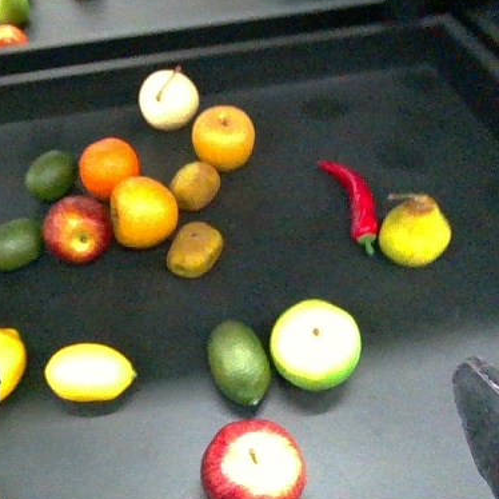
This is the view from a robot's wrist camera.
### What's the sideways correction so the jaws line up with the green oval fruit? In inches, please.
Right by 1.8 inches

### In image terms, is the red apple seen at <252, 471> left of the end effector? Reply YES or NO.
NO

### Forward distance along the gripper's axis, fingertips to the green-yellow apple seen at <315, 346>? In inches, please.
12.2 inches

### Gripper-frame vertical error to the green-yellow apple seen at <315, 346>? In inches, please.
Down by 9.7 inches

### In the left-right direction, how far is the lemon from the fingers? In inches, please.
Left by 3.7 inches

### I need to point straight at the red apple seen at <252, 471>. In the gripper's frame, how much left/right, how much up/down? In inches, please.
Right by 1.8 inches; down by 10.7 inches

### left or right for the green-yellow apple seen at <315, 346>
Right

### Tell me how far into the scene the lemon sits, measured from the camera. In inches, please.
19.4 inches

